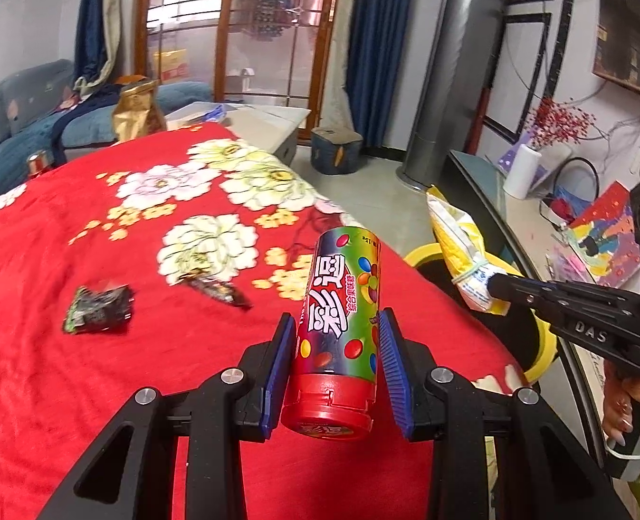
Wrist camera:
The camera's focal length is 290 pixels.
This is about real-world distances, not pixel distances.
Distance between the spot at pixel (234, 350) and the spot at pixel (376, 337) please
About 142mm.
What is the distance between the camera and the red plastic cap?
About 90mm.
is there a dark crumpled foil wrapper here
Yes.
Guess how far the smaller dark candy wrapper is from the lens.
About 243mm.
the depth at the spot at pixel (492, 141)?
About 1453mm.
